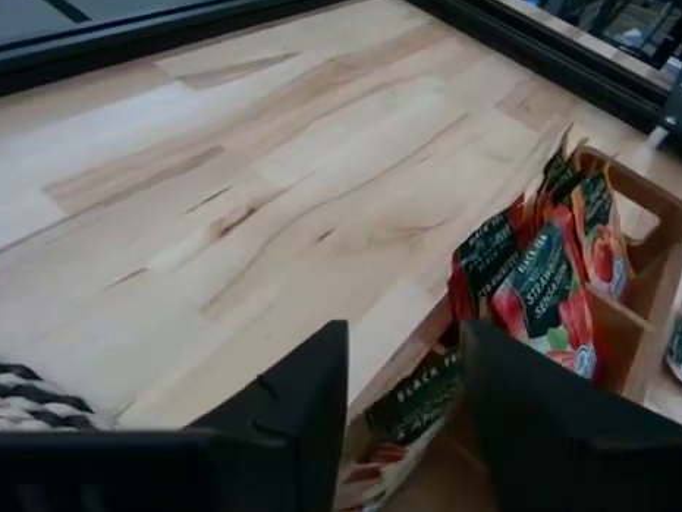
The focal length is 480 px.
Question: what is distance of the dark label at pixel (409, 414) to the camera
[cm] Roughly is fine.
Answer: The depth is 11 cm.

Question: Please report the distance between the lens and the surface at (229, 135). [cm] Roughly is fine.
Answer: Looks like 29 cm.

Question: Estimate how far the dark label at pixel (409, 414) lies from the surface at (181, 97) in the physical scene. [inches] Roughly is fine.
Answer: Best guess: 10 in.

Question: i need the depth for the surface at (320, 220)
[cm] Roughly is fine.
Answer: The depth is 26 cm.

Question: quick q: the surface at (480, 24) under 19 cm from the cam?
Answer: no

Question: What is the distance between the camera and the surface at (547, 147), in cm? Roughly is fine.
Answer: The surface at (547, 147) sits about 37 cm away.

